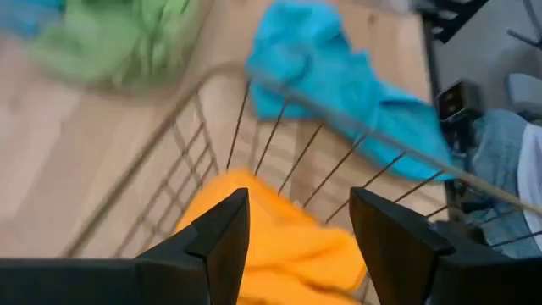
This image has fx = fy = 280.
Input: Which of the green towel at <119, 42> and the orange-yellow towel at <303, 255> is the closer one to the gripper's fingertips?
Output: the orange-yellow towel
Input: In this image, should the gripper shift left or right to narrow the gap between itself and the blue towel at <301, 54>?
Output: right
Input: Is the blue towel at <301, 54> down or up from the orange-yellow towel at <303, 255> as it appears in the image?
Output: up
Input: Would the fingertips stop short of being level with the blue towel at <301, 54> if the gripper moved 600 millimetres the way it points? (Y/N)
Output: N
